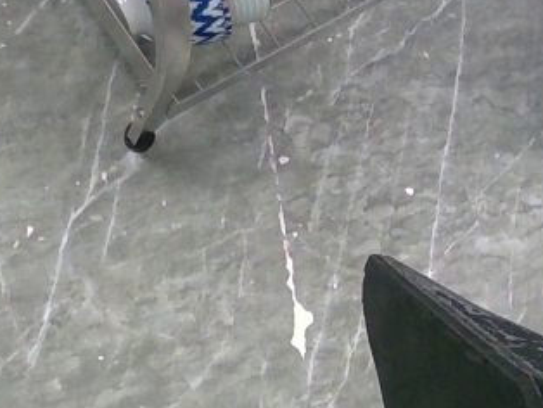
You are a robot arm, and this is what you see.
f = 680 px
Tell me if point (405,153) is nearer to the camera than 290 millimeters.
No
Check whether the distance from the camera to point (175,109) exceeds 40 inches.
No
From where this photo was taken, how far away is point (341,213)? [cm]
Depth: 55.6 centimeters.
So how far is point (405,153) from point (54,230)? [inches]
Approximately 11.8 inches.
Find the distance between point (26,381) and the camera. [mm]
442 millimeters from the camera.
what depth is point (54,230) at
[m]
0.471 meters.
